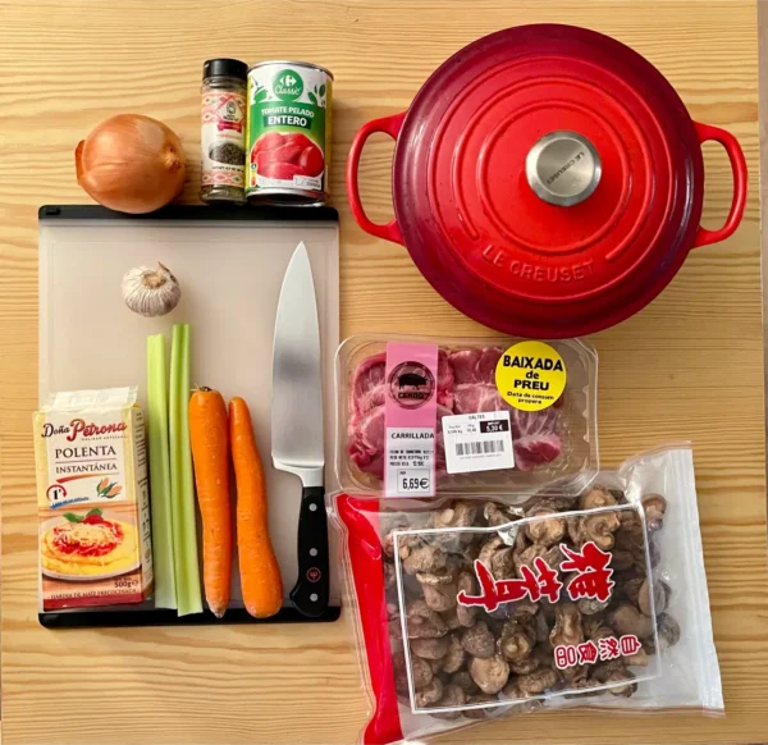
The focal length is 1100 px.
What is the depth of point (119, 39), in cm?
99.9
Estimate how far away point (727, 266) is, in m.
1.025
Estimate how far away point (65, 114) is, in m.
0.994
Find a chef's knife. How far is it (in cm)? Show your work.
Position in the image: (302, 425)
Edge pixels: (297, 246), (312, 617)
Apparent span = sqrt((312 - 297)**2 + (617 - 246)**2) = 371 px
Real span ~ 33.7 cm
Distance from the camera = focal length * real span / apparent span = 1100 * 33.7 / 371 = 99.9 cm
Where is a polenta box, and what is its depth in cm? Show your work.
Position in the image: (92, 501)
Edge pixels: (90, 391), (95, 603)
Apparent span = sqrt((95 - 90)**2 + (603 - 391)**2) = 212 px
Real span ~ 18.2 cm
Distance from the camera = focal length * real span / apparent span = 1100 * 18.2 / 212 = 94.4 cm
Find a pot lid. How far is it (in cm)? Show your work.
Position in the image: (547, 181)
Edge pixels: (472, 45), (624, 316)
Apparent span = sqrt((624 - 472)**2 + (316 - 45)**2) = 311 px
Real span ~ 25.1 cm
Distance from the camera = focal length * real span / apparent span = 1100 * 25.1 / 311 = 88.8 cm
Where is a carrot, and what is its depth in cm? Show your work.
Position in the image: (213, 493)
Edge pixels: (205, 388), (220, 616)
Apparent span = sqrt((220 - 205)**2 + (616 - 388)**2) = 228 px
Real span ~ 20.3 cm
Distance from the camera = focal length * real span / apparent span = 1100 * 20.3 / 228 = 97.9 cm
